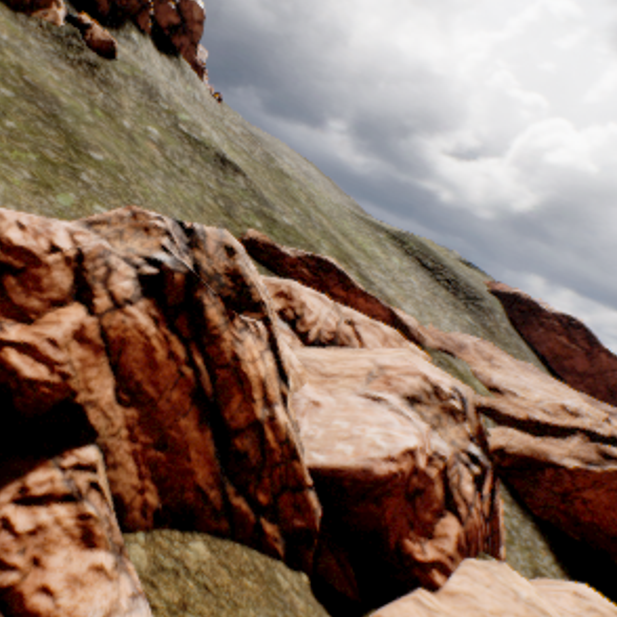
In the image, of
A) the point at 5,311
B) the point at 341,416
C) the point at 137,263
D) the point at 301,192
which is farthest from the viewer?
the point at 301,192

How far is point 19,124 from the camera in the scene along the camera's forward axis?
3714 cm

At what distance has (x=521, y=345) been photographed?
85.7m

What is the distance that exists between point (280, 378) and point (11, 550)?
13.1 m

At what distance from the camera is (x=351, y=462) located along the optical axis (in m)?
26.9

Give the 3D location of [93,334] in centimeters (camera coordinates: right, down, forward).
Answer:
(-664, 78, 1975)

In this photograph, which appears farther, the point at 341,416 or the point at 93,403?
the point at 341,416

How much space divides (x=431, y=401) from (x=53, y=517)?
2090 cm

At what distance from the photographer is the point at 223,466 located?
22692 millimetres

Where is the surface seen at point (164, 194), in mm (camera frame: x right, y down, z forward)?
(-10176, -8061, 45411)

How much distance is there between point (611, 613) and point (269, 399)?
19038mm

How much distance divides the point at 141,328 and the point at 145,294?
50.5 inches

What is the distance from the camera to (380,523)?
26.9 metres

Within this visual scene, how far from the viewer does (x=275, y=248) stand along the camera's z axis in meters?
51.3

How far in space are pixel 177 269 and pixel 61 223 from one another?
4443mm

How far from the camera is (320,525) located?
26.2 m

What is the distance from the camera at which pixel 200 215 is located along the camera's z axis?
48.8m

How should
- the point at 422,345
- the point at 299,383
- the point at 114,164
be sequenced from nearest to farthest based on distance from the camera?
the point at 299,383 < the point at 114,164 < the point at 422,345

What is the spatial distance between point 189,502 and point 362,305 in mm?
33049

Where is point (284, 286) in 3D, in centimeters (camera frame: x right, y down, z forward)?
(-171, -140, 3974)

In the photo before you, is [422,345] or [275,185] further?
[275,185]

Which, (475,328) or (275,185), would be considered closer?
(275,185)

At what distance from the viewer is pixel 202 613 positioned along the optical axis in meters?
19.2
